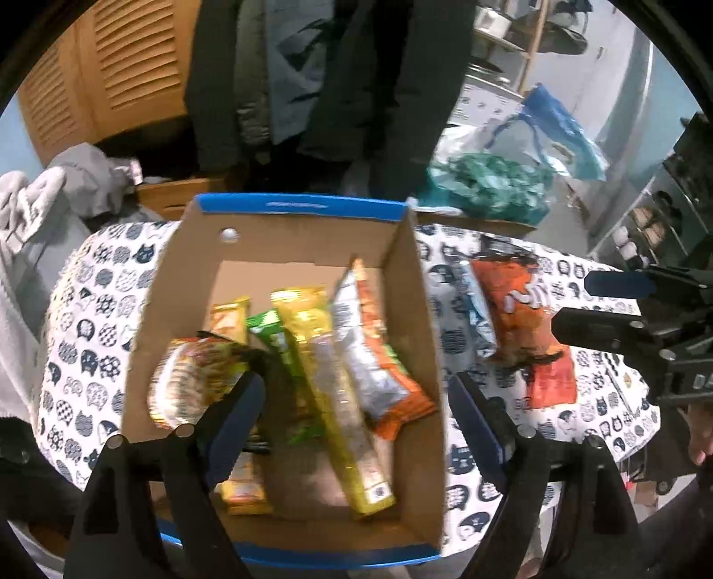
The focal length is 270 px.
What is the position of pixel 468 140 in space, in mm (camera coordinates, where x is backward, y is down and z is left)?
(-535, -385, -273)

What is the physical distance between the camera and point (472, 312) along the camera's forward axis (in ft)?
1.016

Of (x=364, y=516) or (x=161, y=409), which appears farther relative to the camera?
(x=364, y=516)

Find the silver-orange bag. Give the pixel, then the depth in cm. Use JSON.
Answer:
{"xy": [369, 357], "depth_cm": 21.0}

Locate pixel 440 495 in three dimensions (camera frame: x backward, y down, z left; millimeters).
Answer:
(-143, 131, -58)

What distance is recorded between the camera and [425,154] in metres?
0.413

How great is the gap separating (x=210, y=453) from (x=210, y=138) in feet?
1.912

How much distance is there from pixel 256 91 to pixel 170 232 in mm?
296

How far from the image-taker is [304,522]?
19.4 cm

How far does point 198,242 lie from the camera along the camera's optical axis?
0.260 meters

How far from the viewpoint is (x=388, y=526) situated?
0.607ft

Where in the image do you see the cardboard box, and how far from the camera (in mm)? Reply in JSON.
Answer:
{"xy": [412, 320], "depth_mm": 239}

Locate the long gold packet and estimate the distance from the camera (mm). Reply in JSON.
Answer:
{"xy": [332, 391], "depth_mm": 198}

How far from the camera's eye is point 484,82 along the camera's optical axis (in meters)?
0.483

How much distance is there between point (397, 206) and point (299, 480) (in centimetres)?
28.9

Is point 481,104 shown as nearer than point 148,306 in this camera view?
No

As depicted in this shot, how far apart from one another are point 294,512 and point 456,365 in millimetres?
234

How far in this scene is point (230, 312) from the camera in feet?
0.876

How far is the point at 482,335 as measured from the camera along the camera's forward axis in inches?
11.68

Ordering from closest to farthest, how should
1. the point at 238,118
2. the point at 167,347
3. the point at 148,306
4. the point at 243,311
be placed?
the point at 148,306
the point at 167,347
the point at 243,311
the point at 238,118
